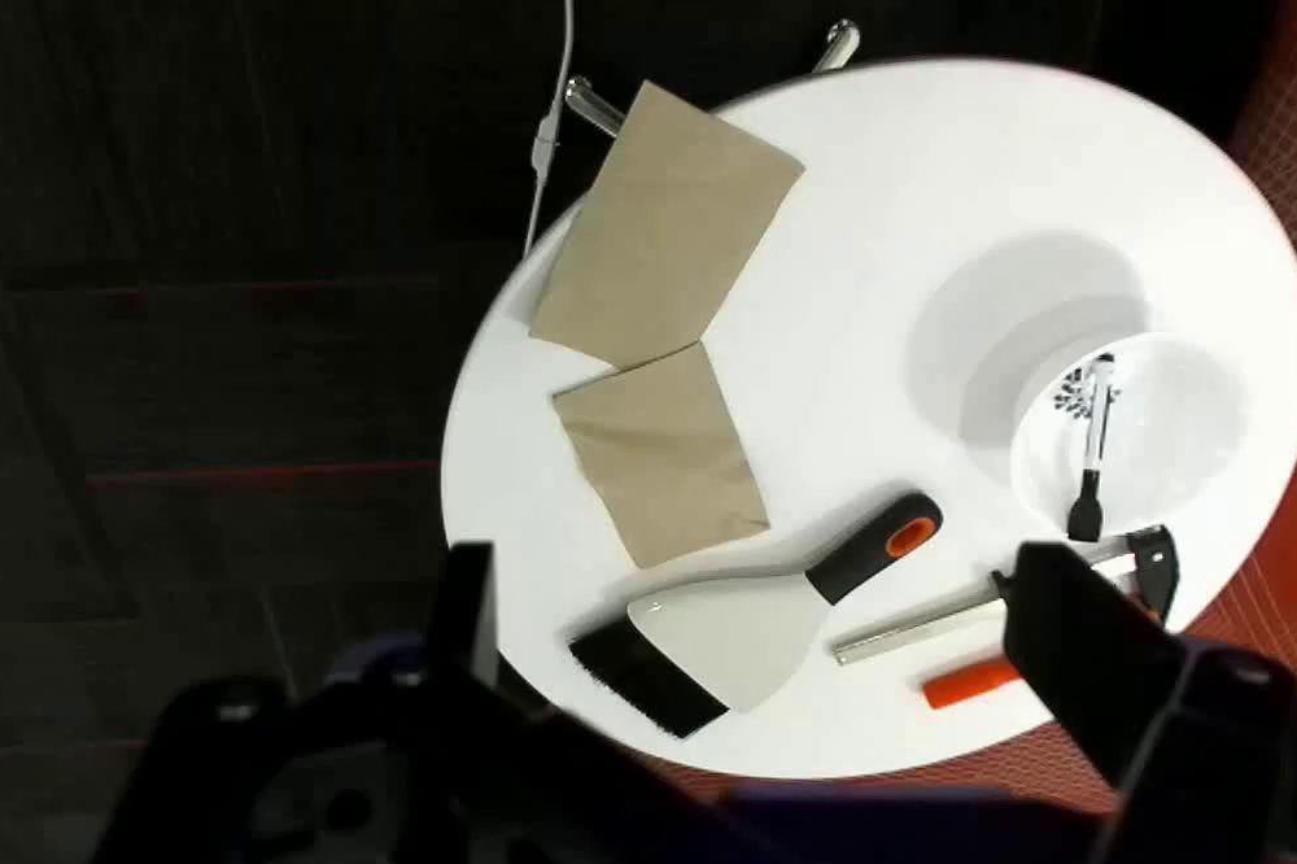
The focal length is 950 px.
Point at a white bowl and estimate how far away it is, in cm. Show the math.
Location: (1189, 409)
Opposite edges: (1061, 370), (1191, 500)
Size in pixels = sqrt((1191 - 1061)^2 + (500 - 370)^2) = 184 px
True size ≈ 11.7 cm
Depth = focal length * true size / size in pixels = 950 * 11.7 / 184 = 60.4 cm
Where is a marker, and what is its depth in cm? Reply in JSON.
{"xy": [1095, 446], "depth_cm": 60.7}
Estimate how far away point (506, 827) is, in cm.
9.1
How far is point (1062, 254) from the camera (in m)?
0.582
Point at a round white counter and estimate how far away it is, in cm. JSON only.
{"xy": [863, 287], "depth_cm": 59.3}
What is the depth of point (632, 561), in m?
0.714
